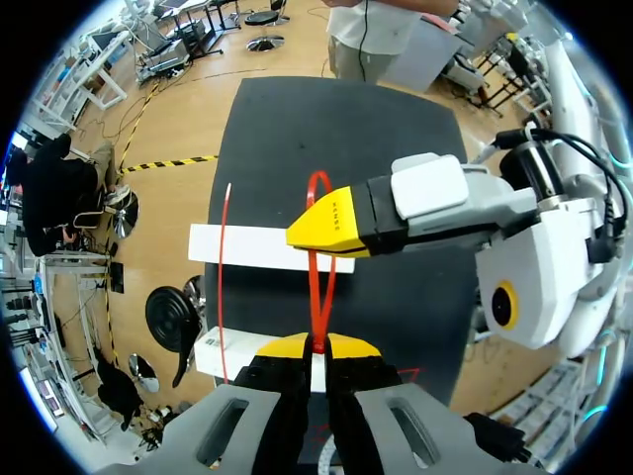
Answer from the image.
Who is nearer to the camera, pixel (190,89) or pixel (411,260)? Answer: pixel (411,260)
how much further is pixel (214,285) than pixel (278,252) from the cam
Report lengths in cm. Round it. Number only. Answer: 9
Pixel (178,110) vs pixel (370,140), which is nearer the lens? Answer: pixel (370,140)
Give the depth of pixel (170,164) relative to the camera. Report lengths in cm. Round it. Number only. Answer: 115
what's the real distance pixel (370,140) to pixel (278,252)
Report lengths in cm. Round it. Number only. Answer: 36
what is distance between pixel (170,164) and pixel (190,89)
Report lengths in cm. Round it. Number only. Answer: 80
